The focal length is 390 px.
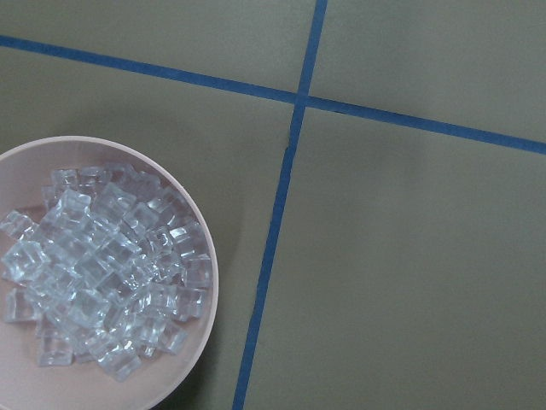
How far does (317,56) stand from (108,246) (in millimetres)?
245

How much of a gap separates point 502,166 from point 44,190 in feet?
1.302

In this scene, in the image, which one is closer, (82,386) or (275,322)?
(82,386)

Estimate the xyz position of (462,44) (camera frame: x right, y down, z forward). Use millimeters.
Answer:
(173, -146, 361)

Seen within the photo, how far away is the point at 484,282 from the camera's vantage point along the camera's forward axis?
1.188 ft

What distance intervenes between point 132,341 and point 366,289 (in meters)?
0.206

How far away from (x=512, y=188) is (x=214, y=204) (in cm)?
27.4

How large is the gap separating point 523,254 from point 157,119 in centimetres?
35.9

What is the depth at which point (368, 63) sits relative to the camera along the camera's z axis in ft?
1.187

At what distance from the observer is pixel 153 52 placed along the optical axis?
36.4cm

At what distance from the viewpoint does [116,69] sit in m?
0.364

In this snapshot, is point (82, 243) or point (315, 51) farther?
point (315, 51)

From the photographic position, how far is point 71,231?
0.310m

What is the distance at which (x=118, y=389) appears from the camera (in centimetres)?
31.2

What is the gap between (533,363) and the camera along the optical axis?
0.362 metres

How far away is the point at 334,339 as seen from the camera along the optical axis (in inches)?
14.31

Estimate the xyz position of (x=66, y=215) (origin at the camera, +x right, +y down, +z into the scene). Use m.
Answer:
(-0.163, 0.009, 0.309)

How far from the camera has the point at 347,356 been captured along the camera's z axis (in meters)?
0.363

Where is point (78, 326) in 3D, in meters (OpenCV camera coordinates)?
(-0.157, 0.098, 0.315)

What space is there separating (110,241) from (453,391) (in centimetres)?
33.1

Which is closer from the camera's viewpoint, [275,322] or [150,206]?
[150,206]
